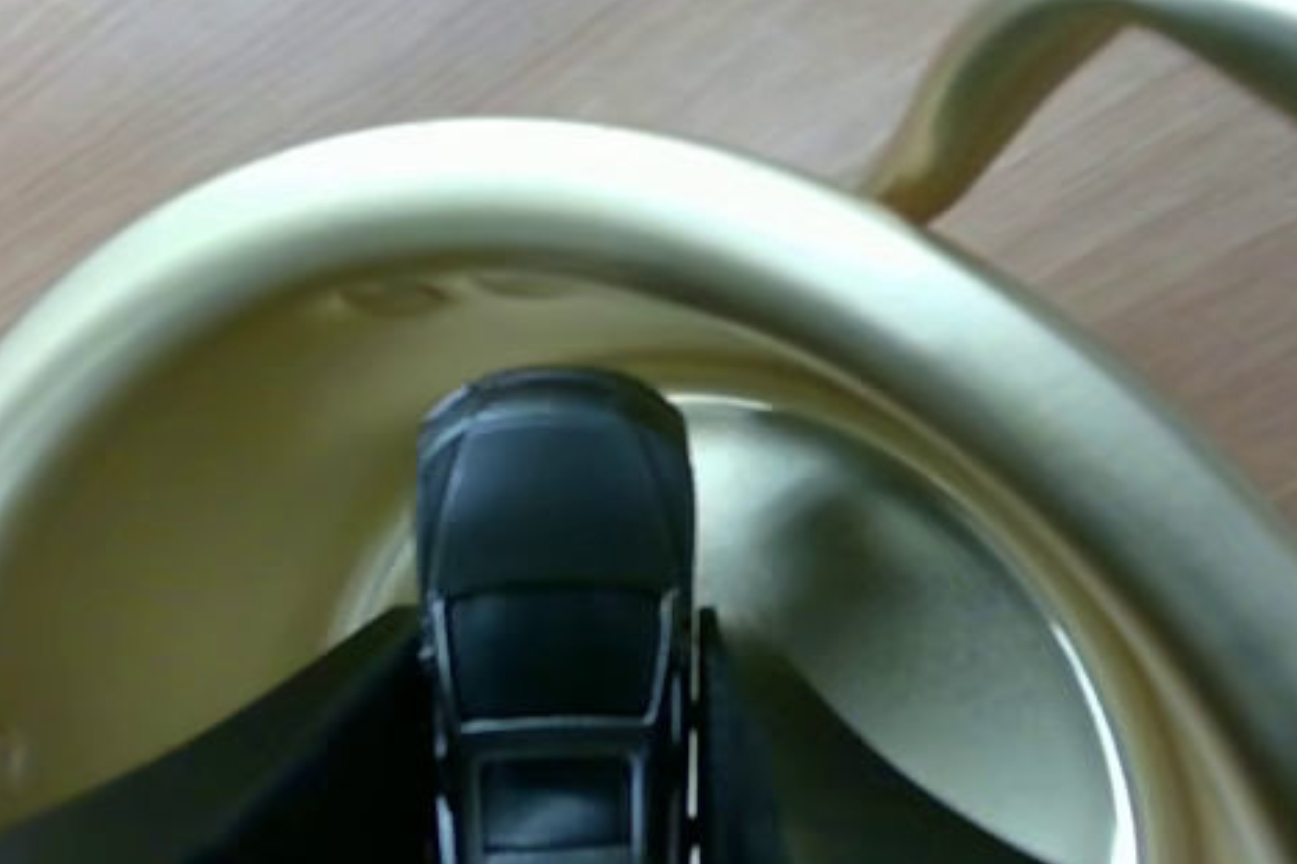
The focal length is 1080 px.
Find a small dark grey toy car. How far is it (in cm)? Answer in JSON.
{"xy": [551, 651], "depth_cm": 9.8}
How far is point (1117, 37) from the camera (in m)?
0.136
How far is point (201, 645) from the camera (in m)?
0.151
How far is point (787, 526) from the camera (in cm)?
14.8
